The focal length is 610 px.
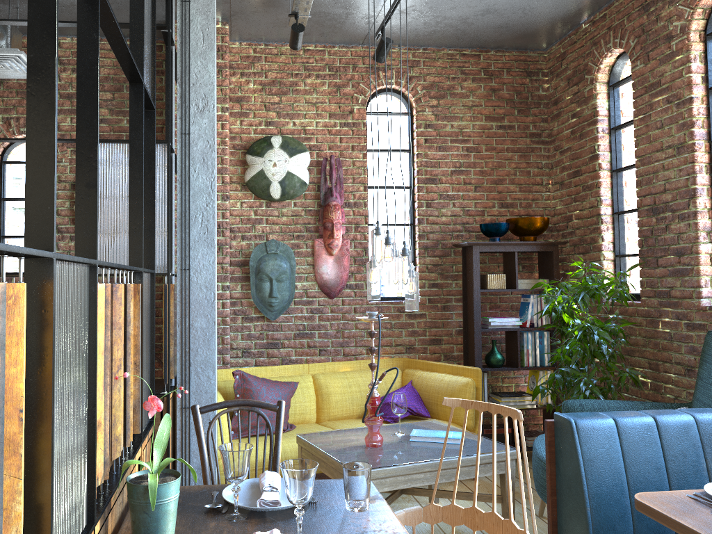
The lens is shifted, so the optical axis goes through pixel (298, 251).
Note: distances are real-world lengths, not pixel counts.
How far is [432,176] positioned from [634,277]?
5.46 feet

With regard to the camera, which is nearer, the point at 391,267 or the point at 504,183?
the point at 391,267

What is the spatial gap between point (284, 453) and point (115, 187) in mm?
1882

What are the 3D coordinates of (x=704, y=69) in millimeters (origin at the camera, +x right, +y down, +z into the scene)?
(2370, -1059, 3580)

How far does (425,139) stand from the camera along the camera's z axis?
5.05 m

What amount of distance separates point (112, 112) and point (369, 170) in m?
2.11

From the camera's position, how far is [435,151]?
5.06m

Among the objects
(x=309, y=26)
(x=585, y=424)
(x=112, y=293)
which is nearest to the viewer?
(x=112, y=293)

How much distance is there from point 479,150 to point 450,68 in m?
0.73

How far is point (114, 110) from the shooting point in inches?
189

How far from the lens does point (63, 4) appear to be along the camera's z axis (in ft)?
14.0

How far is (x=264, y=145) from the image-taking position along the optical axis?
15.7 ft

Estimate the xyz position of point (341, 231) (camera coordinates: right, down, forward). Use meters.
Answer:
(0.35, -0.16, 4.87)

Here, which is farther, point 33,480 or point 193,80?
point 193,80

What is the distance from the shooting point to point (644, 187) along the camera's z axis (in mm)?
3968

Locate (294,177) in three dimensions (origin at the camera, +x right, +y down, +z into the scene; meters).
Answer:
(-0.03, -0.58, 4.79)

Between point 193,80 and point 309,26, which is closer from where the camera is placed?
point 193,80

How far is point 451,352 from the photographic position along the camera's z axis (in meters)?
4.98

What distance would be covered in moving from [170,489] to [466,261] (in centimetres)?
381

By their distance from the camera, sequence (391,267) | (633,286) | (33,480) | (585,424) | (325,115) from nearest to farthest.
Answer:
1. (33,480)
2. (585,424)
3. (391,267)
4. (633,286)
5. (325,115)

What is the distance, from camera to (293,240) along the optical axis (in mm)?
4901

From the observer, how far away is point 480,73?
5.13m

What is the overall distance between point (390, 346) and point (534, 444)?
171 cm
